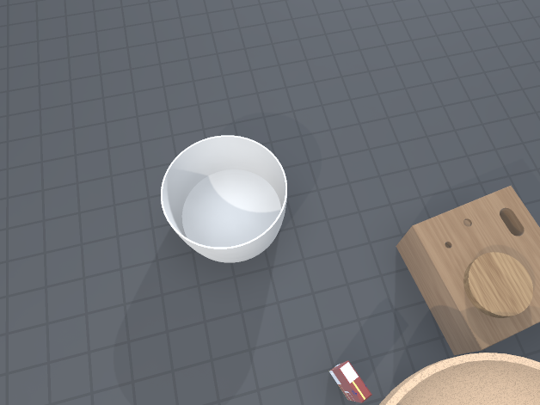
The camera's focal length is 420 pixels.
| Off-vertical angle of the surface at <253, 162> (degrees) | 6 |
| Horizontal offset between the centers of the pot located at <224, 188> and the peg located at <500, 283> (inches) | 9 |
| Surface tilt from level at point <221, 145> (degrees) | 88 |
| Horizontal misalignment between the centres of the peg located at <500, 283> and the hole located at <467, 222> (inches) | 2 |
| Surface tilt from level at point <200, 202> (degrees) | 0 |
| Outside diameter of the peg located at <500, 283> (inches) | 2 |
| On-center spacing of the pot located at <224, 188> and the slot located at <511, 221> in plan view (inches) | 10 |
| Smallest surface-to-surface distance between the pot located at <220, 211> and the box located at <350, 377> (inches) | 5 |
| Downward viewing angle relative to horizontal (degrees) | 66 |
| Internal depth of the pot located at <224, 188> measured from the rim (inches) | 2 |
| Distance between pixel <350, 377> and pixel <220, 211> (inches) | 8 |
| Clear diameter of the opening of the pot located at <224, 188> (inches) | 4 |
